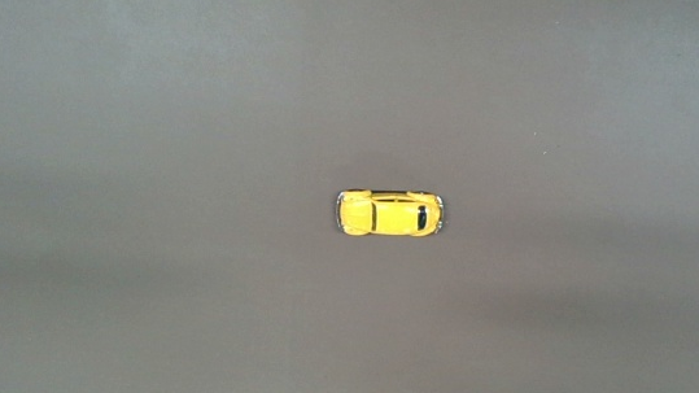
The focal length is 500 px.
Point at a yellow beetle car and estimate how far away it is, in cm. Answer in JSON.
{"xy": [385, 213], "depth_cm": 51.0}
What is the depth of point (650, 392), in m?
0.601
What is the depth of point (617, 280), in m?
0.570
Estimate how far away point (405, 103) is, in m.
0.524
